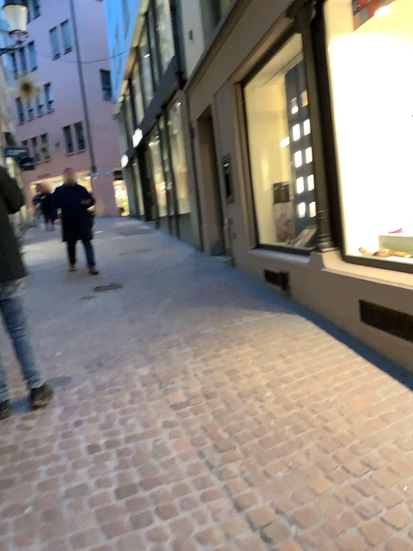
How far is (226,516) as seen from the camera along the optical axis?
5.96 feet

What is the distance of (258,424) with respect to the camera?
2467mm

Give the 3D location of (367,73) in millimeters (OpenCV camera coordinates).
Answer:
(1285, -1553, 3627)

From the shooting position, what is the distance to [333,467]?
6.69ft

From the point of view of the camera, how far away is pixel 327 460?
2.09m

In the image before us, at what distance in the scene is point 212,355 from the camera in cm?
346

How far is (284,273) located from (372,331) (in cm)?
171

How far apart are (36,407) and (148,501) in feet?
4.05

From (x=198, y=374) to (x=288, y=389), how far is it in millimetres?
663

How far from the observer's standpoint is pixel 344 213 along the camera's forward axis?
3.77m

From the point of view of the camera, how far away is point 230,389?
289cm

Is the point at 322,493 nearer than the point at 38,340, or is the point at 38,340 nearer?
the point at 322,493

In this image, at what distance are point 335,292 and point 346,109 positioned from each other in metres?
1.46

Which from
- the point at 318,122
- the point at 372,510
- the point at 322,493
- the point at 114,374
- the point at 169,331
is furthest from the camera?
the point at 169,331

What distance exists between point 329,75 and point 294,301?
2053 millimetres

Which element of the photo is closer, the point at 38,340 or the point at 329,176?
the point at 329,176

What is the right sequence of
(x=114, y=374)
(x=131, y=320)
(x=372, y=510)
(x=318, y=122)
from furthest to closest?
(x=131, y=320)
(x=318, y=122)
(x=114, y=374)
(x=372, y=510)

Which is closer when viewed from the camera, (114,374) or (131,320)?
(114,374)

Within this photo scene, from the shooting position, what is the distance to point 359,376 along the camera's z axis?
284 centimetres

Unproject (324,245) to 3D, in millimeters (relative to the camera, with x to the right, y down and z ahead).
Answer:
(1025, -207, 3938)

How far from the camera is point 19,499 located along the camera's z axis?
1969 millimetres

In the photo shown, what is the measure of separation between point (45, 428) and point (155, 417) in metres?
0.61

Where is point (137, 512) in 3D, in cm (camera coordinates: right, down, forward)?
(-28, 98, 186)
